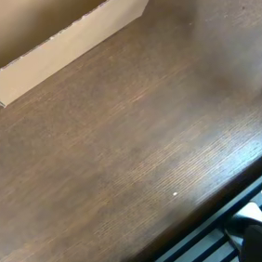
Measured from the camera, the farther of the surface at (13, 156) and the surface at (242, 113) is the surface at (242, 113).
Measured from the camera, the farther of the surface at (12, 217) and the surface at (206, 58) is the surface at (206, 58).
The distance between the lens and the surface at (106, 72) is 352 mm.
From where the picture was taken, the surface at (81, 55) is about 343 mm away.
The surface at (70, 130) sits 339 mm from the camera.
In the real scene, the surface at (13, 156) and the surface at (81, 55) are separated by 138 mm, point to point.
